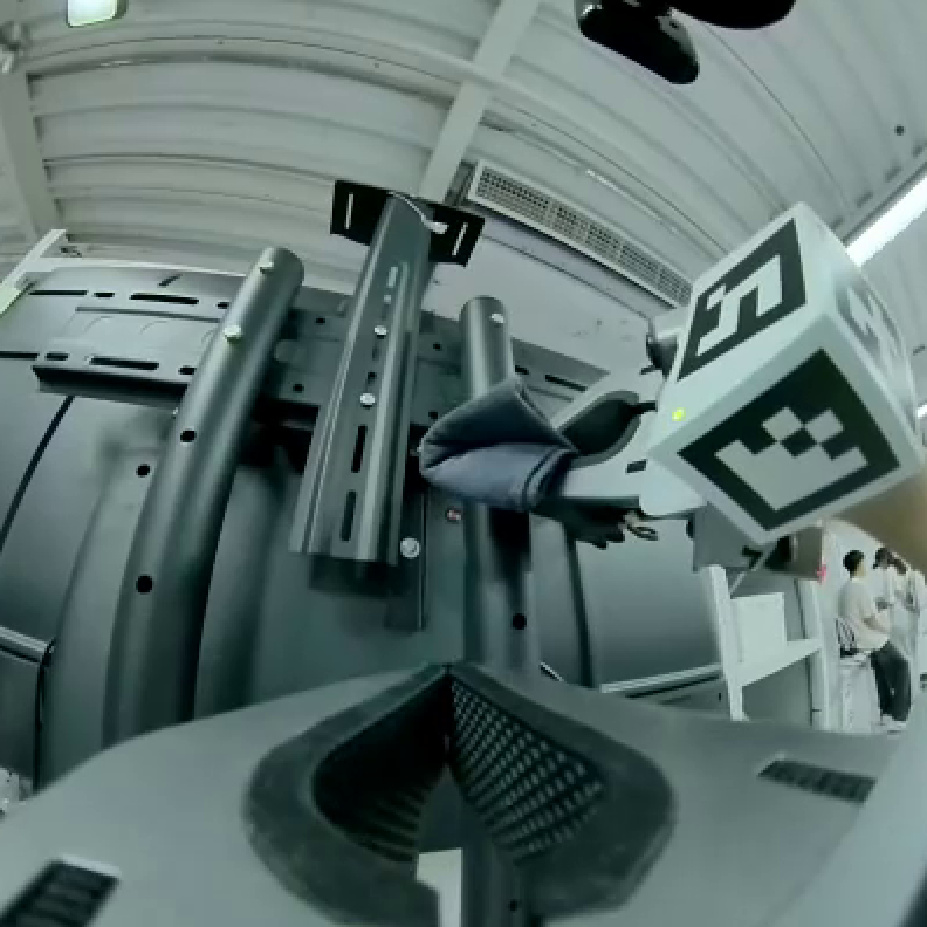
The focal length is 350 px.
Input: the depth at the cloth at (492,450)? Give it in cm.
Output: The cloth at (492,450) sits about 18.1 centimetres away.
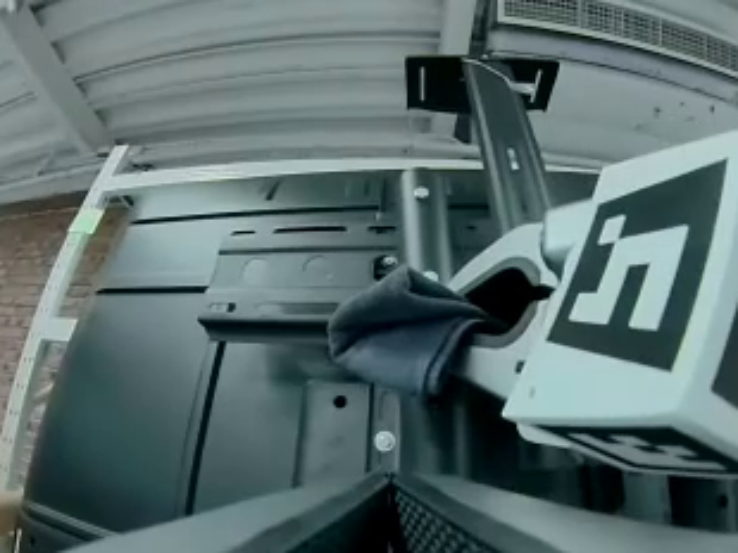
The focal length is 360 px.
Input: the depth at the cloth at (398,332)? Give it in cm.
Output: The cloth at (398,332) sits about 18.9 centimetres away.
